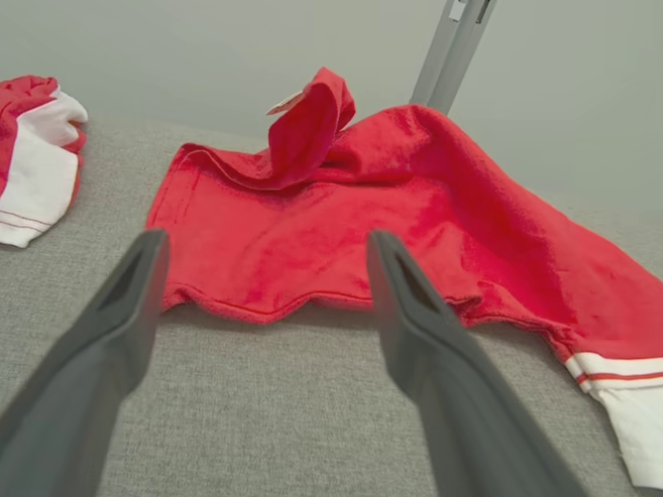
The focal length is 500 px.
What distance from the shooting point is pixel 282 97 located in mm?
746

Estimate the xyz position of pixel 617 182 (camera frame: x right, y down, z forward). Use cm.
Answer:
(50.5, -12.0, 95.8)

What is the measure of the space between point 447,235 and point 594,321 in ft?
0.316

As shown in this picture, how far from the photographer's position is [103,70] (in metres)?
0.671

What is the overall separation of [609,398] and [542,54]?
66.1cm

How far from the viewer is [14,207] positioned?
0.246 metres

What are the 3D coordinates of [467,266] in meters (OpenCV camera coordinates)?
(0.084, 0.011, 0.330)

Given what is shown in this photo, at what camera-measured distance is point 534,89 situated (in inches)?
32.32

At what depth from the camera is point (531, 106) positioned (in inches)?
33.06

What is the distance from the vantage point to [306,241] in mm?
289

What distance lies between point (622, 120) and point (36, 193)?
91.5cm

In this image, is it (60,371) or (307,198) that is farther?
(307,198)

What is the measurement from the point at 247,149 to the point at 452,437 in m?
0.386

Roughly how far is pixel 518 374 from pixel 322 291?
0.376 ft

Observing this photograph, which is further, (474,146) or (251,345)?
(474,146)

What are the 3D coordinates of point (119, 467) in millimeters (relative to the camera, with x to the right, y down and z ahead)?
(-80, 84, 181)

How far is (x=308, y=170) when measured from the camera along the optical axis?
1.073ft

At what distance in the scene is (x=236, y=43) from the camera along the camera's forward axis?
686 mm

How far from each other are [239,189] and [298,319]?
0.122m

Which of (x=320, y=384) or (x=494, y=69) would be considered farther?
(x=494, y=69)

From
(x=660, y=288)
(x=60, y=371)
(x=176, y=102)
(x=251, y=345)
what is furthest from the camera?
(x=176, y=102)

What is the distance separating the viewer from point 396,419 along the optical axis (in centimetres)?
23.6

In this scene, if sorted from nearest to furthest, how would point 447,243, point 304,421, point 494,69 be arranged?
point 304,421, point 447,243, point 494,69
